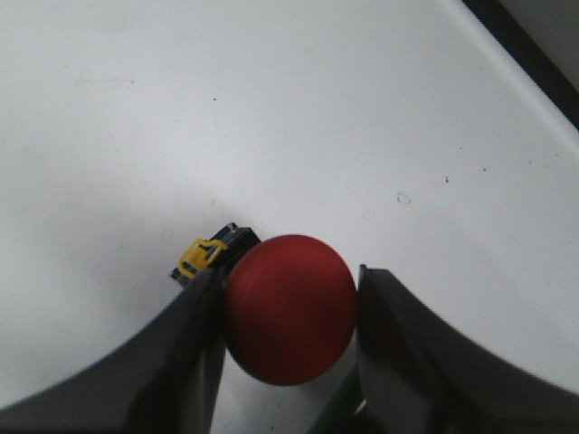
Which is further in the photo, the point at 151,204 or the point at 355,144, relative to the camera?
the point at 355,144

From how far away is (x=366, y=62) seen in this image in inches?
9.63

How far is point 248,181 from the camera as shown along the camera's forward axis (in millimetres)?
221

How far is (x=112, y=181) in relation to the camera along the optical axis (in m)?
0.203

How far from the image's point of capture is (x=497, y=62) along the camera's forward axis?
0.269 m

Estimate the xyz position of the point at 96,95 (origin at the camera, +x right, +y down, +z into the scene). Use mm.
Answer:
(-88, -46, 204)

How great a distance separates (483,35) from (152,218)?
21.8 cm

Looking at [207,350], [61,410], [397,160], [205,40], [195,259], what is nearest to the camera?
[61,410]

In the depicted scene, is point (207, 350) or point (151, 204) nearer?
point (207, 350)

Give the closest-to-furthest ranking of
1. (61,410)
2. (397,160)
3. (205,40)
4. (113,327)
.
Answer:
(61,410) → (113,327) → (205,40) → (397,160)

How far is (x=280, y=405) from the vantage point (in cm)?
21.8

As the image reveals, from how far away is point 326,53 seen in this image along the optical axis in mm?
238

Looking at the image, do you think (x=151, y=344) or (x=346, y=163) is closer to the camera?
(x=151, y=344)

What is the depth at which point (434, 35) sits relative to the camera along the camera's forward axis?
0.847ft

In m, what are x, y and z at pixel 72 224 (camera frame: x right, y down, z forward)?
(-0.096, 0.012, 0.197)

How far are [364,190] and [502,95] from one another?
0.109 meters

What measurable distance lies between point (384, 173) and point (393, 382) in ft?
0.532

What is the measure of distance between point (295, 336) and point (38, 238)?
0.455 feet

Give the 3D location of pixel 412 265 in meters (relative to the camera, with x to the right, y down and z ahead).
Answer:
(0.067, 0.038, 0.244)

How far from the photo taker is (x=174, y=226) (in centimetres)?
20.9

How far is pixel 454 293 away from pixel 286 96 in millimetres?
143

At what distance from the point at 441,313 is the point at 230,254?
0.452 feet

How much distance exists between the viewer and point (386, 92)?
0.247m
